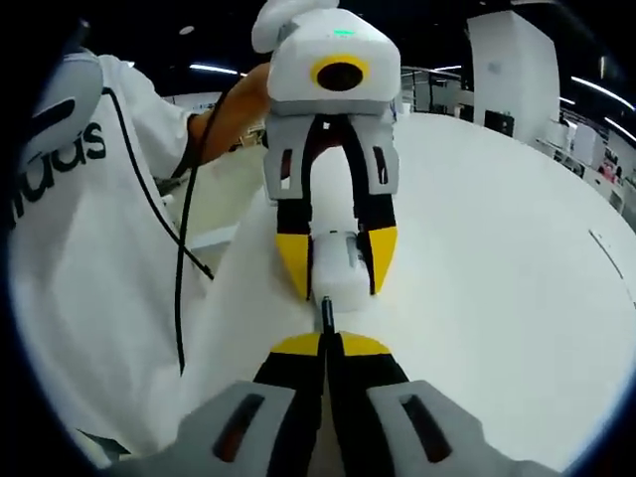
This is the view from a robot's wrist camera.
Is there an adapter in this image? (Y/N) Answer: Y.
